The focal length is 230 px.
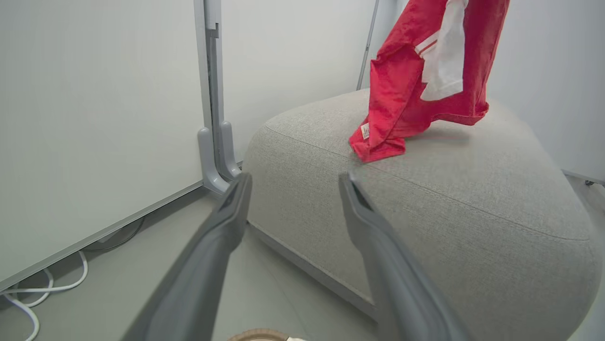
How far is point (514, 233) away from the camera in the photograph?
0.251 metres

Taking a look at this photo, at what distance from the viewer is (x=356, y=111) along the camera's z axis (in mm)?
475

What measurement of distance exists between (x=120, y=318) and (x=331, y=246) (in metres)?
0.430

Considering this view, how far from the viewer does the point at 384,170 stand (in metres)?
0.325

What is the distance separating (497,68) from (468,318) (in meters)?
1.229

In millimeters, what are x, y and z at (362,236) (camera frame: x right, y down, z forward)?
(19, 23, 72)

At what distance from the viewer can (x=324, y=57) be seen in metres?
1.029

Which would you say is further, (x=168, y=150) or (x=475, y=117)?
(x=168, y=150)

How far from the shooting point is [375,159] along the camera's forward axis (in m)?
0.338

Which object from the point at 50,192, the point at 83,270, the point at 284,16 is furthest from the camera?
the point at 284,16

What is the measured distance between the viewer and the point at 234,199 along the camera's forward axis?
0.087 metres

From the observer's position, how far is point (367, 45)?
1361 mm

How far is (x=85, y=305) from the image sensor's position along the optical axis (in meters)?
0.428

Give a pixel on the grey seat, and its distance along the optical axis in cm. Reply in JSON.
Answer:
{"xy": [449, 199], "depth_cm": 28.5}

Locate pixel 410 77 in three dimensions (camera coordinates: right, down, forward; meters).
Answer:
(0.160, -0.127, 0.337)

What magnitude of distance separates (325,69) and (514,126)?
76.9 centimetres

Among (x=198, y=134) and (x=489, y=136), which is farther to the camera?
(x=198, y=134)

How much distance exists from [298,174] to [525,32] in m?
1.284
